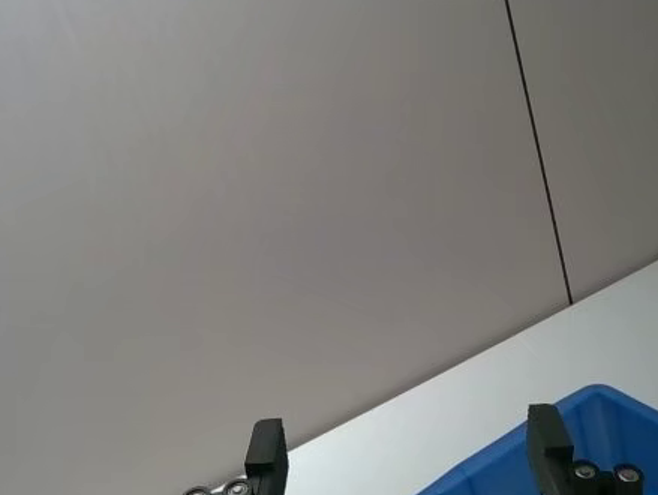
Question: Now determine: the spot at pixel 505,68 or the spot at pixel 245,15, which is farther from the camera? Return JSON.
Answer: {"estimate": "spot at pixel 505,68"}

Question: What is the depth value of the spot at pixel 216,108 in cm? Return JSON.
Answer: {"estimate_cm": 50}

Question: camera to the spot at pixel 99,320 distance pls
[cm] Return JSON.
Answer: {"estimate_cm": 50}

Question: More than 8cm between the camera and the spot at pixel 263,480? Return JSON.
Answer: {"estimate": true}

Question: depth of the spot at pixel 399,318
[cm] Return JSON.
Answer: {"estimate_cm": 60}

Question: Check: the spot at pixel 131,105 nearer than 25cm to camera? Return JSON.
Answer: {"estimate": false}

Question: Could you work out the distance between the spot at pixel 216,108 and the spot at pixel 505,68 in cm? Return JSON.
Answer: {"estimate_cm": 29}

